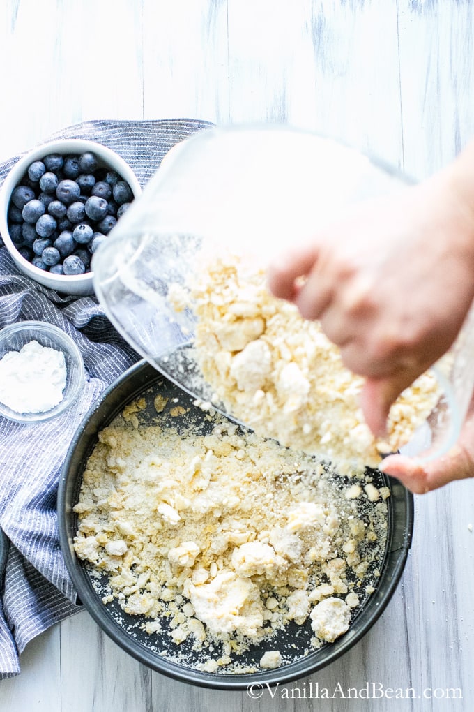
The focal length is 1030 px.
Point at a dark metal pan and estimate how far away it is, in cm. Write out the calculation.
Position in the image: (154, 643)
Edge pixels: (63, 466), (353, 643)
Span in the image = √((353 − 63)² + (643 − 466)²) = 340 px
True span ≈ 23.5 cm
Distance = focal length × true span ÷ span in the image = 1030 × 23.5 ÷ 340 = 71.2 cm
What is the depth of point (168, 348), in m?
0.64
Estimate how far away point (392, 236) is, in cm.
48.6
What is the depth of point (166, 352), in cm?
64.2
